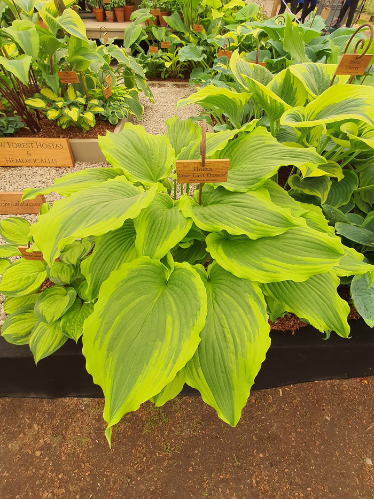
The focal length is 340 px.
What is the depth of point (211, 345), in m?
0.571
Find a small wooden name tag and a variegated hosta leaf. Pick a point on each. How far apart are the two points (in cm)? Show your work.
Small wooden name tag: at (201, 173), depth: about 58.2 cm
Variegated hosta leaf: at (142, 332), depth: about 54.6 cm
Offset across the image: about 28.4 cm
Depth offset = 58.2 - 54.6 = 3.6 cm
Distance = sqrt(offset across the image^2 + depth offset^2) = sqrt(28.4^2 + 3.6^2) = 28.6 cm
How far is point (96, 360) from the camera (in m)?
0.536
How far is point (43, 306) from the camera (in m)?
0.710
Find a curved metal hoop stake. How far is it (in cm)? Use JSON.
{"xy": [202, 156], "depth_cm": 56.0}
